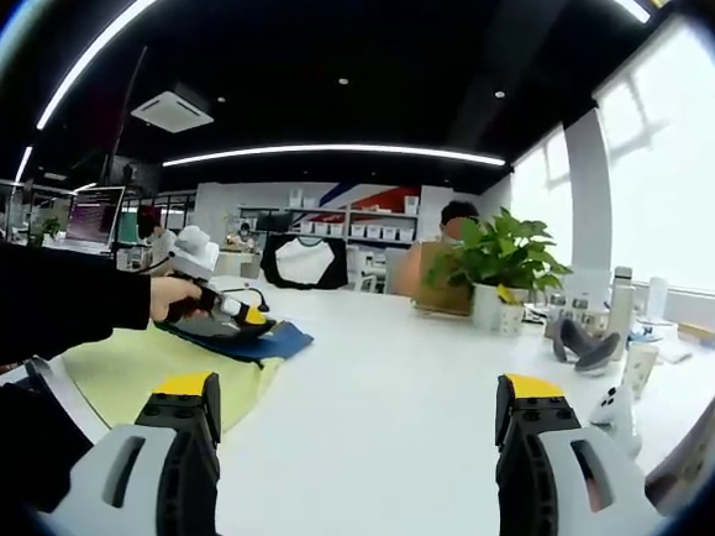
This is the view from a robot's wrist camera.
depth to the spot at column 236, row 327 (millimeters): 395
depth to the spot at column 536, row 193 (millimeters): 2876
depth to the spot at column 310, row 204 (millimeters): 5434
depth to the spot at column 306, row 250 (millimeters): 1381
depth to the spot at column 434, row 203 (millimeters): 5161
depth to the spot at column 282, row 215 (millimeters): 4054
